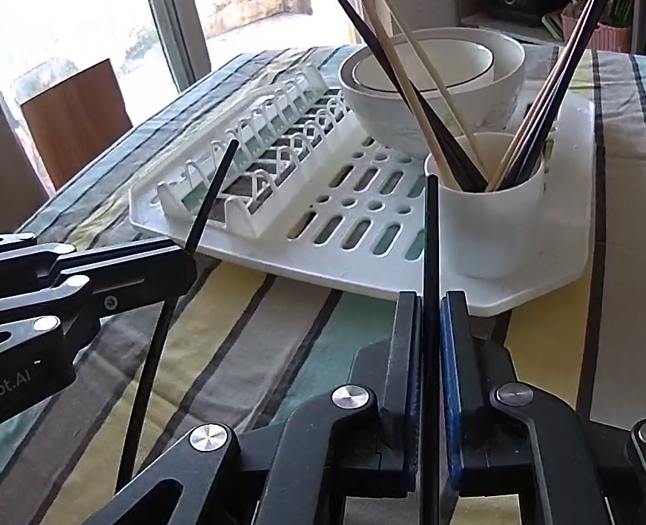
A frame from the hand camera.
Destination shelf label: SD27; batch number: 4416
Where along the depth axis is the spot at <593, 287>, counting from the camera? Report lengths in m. 0.238
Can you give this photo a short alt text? Black robot grippers handle dark sticks in front of a white dish rack on a striped tablecloth.
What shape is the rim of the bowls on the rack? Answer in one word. Round
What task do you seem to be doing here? I seem to be sorting chopsticks into a white cup on a dish rack.
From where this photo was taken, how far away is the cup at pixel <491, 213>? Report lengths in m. 0.220
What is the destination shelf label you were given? The destination shelf label is SD27.
